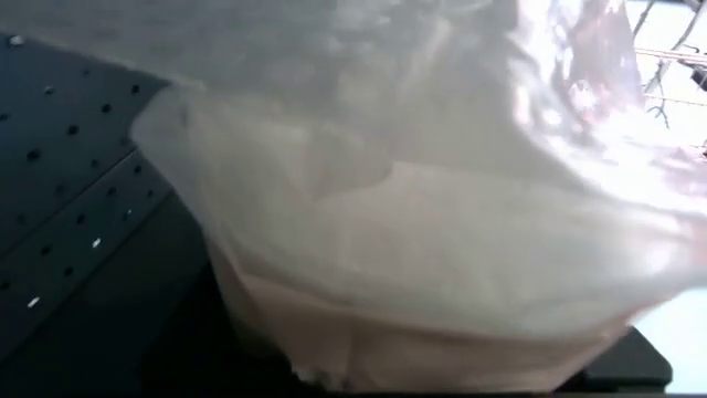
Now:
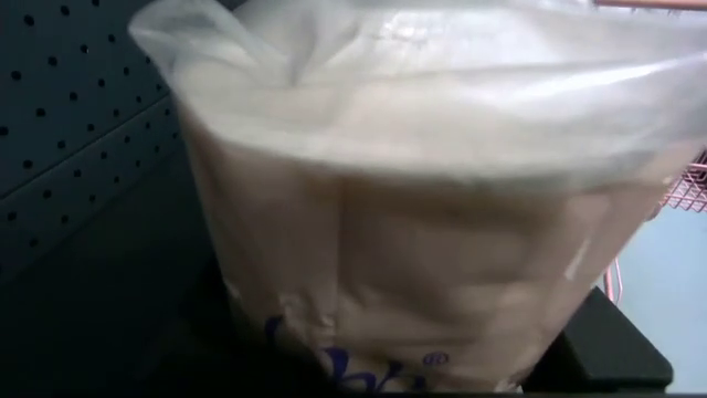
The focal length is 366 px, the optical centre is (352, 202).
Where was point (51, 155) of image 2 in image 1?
out of view
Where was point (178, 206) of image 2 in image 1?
[163, 300]
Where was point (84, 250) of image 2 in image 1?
[33, 381]
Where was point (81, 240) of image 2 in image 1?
[30, 363]
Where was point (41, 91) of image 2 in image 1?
out of view
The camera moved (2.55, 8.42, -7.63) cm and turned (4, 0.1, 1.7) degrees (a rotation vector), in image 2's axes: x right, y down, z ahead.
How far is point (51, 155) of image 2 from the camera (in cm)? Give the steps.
Match in image 1: out of view, so can't triangulate
Depth ~ 26.7 cm
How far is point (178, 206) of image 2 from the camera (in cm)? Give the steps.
Match in image 1: (163, 300)
Lens distortion: small
Without the rotation = (163, 300) rotated by (-4, -0.1, -1.7) degrees = (161, 334)
Disparity in y = 334 - 206 = 128 px
Pixels from centre = 334 - 202 = 132 px
Depth = (focal length * move down - pixels from centre * move ahead) / disparity = (366 * 8.42 - 132 * (-7.63)) / 128 = (3081.72 - (-1007.16)) / 128 = 4088.88 / 128 = 31.9 cm
